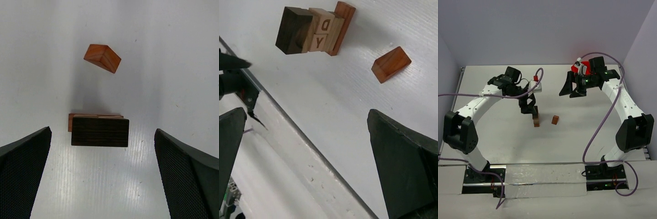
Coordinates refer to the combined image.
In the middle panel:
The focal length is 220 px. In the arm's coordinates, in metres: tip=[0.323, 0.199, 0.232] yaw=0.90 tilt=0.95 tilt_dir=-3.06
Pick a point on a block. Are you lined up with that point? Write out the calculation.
Block: at (391, 64)
Where the gripper would land if lowered vertically: (419, 73)
Offset right in the image ~ -0.032 m
Offset up in the image ~ 0.010 m
Image right, in the arm's axes = (cos(yaw), sin(yaw)) = (cos(0.90), sin(0.90)) = (0.622, 0.783)
Image up, in the arm's axes = (-sin(yaw), cos(yaw)) = (-0.783, 0.622)
Move = offset right * image right + offset up * image up = -0.032 * (0.622, 0.783) + 0.010 * (-0.783, 0.622) = (-0.028, -0.019) m
Target = tip + move = (0.323, 0.199) + (-0.028, -0.019) = (0.295, 0.180) m
Distance to move = sqrt((-0.028)**2 + (-0.019)**2) = 0.034 m
Lined up (within 0.02 m)? 0.034 >= 0.02, so no
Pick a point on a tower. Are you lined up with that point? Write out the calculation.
Tower: at (314, 27)
Where the gripper would land if lowered vertically: (419, 73)
Offset right in the image ~ -0.122 m
Offset up in the image ~ 0.062 m
Image right, in the arm's axes = (cos(yaw), sin(yaw)) = (cos(0.90), sin(0.90)) = (0.622, 0.783)
Image up, in the arm's axes = (-sin(yaw), cos(yaw)) = (-0.783, 0.622)
Move = offset right * image right + offset up * image up = -0.122 * (0.622, 0.783) + 0.062 * (-0.783, 0.622) = (-0.124, -0.057) m
Target = tip + move = (0.323, 0.199) + (-0.124, -0.057) = (0.199, 0.142) m
Distance to move = sqrt((-0.124)**2 + (-0.057)**2) = 0.136 m
Lined up (within 0.02 m)? 0.136 >= 0.02, so no
